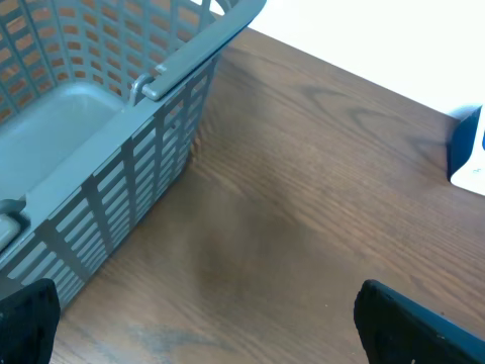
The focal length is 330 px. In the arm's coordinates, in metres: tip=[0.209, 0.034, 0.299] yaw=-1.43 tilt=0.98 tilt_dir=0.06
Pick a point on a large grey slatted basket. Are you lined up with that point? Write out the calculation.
Large grey slatted basket: at (38, 166)
Spot straight below the gripper: (167, 349)
Offset right in the image: about -0.187 m
Offset up in the image: about 0.213 m
Image right, in the arm's axes = (cos(yaw), sin(yaw)) = (cos(-1.43), sin(-1.43)) = (0.140, -0.990)
Image up, in the arm's axes = (-sin(yaw), cos(yaw)) = (0.990, 0.140)
Move = offset right * image right + offset up * image up = -0.187 * (0.140, -0.990) + 0.213 * (0.990, 0.140) = (0.185, 0.215) m
Goal = tip + move = (0.209, 0.034) + (0.185, 0.215) = (0.394, 0.249) m
Distance to move = sqrt(0.185^2 + 0.215^2) = 0.284 m
Lined up (within 0.02 m)? 0.284 >= 0.02, so no
